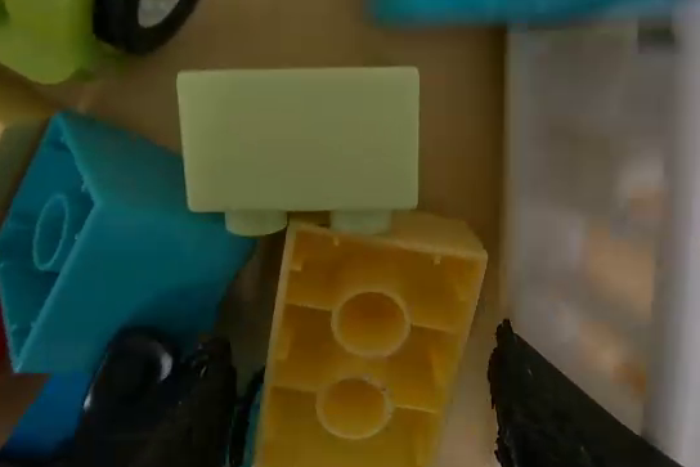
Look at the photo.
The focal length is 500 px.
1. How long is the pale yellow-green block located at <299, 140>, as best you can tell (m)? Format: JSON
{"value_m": 0.032}
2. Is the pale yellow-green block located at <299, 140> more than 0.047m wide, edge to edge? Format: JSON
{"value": false}
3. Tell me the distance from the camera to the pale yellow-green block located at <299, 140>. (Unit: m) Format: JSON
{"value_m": 0.068}
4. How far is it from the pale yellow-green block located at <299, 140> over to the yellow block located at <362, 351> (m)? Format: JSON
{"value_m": 0.037}
